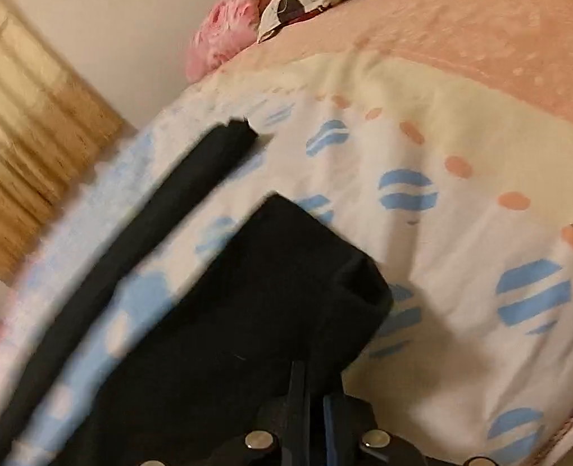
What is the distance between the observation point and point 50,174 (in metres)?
1.921

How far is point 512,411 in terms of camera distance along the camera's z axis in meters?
0.081

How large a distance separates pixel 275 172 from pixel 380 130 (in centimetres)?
6.6

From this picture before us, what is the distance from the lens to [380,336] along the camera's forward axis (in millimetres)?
119

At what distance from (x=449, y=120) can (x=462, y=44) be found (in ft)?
0.317

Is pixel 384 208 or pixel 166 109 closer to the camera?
pixel 384 208

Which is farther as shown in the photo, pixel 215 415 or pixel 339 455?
pixel 215 415

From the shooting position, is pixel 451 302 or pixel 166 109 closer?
pixel 451 302

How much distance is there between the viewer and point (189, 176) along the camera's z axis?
258mm

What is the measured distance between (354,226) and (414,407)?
8.1 centimetres

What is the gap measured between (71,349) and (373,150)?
0.256 meters

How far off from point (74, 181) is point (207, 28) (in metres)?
1.586

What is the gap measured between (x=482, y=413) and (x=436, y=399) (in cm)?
1.7

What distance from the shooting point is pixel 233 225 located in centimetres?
19.4

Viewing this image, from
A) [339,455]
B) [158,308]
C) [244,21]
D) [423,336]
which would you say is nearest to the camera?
[339,455]

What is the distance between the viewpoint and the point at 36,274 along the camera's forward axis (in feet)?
2.589

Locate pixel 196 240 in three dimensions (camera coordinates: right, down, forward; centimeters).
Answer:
(-5.6, 0.4, 20.8)

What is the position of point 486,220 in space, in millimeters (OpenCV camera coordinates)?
(78, -7, 120)

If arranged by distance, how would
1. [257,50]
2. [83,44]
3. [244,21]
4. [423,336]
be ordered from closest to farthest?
[423,336] < [257,50] < [244,21] < [83,44]

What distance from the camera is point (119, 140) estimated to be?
2.122 metres

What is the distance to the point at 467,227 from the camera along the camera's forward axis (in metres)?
0.124

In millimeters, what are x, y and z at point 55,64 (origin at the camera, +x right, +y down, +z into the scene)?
(-1509, -1159, 1689)

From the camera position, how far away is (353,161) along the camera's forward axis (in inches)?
6.95
